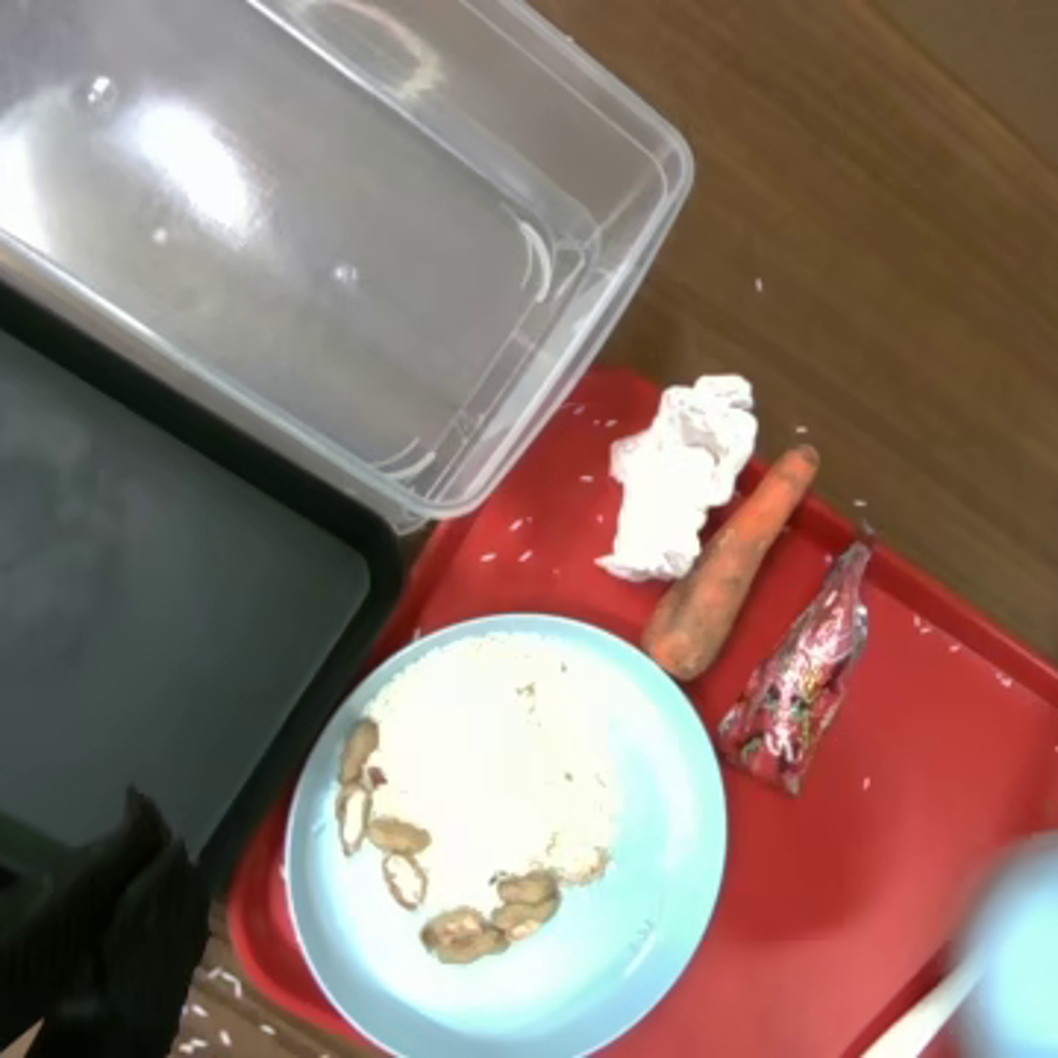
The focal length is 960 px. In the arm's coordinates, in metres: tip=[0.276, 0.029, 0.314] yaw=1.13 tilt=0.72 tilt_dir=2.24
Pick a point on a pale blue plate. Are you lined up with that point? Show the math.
Pale blue plate: at (548, 1000)
Where the gripper would land, going straight down: (369, 736)
Error right in the image ≈ 0.080 m
Error up in the image ≈ -0.111 m
Image right, in the arm's axes = (cos(yaw), sin(yaw)) = (cos(1.13), sin(1.13)) = (0.427, 0.904)
Image up, in the arm's axes = (-sin(yaw), cos(yaw)) = (-0.904, 0.427)
Move = error right × image right + error up × image up = 0.080 × (0.427, 0.904) + (-0.111) × (-0.904, 0.427) = (0.135, 0.025) m
Goal = tip + move = (0.276, 0.029) + (0.135, 0.025) = (0.411, 0.054) m
Length of the move = √(0.135² + 0.025²) = 0.137 m
Lined up (within 0.02 m)? 0.137 ≥ 0.02, so no
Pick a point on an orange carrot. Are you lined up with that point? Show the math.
Orange carrot: at (686, 636)
Where the gripper would land, going straight down: (369, 736)
Error right in the image ≈ 0.130 m
Error up in the image ≈ 0.044 m
Image right, in the arm's axes = (cos(yaw), sin(yaw)) = (cos(1.13), sin(1.13)) = (0.427, 0.904)
Image up, in the arm's axes = (-sin(yaw), cos(yaw)) = (-0.904, 0.427)
Move = error right × image right + error up × image up = 0.130 × (0.427, 0.904) + 0.044 × (-0.904, 0.427) = (0.016, 0.136) m
Goal = tip + move = (0.276, 0.029) + (0.016, 0.136) = (0.292, 0.165) m
Length of the move = √(0.016² + 0.136²) = 0.137 m
Lined up (within 0.02 m)? 0.137 ≥ 0.02, so no
